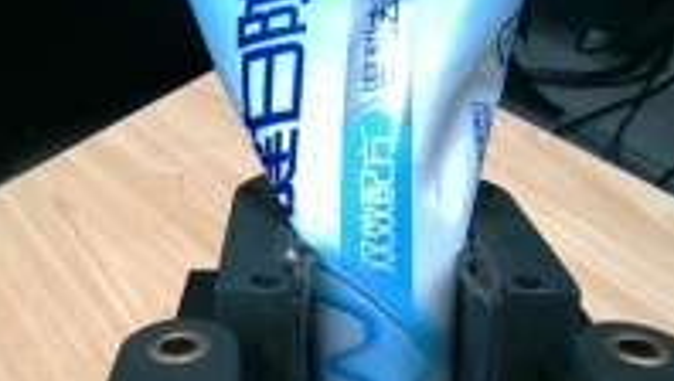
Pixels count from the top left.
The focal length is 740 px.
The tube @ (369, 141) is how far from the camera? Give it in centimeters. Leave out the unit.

8.4

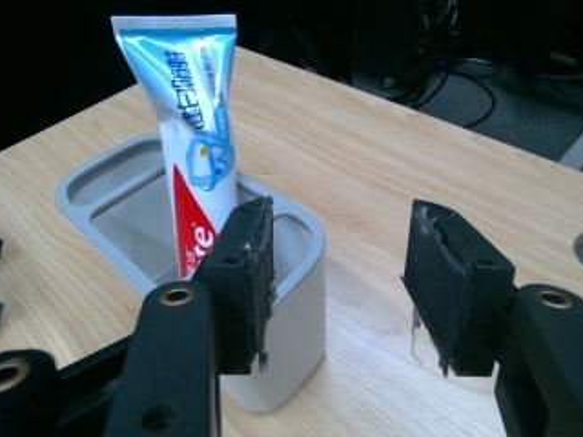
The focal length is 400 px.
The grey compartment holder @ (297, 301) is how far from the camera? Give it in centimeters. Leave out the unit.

17.6

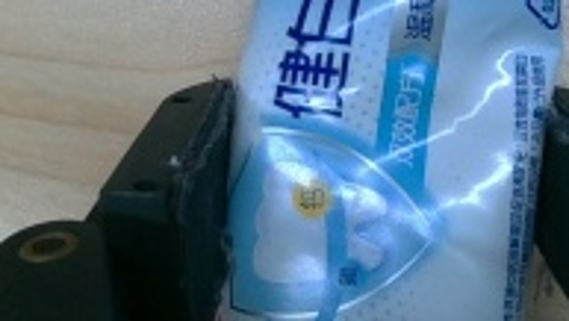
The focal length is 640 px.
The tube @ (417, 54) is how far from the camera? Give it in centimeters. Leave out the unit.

8.4

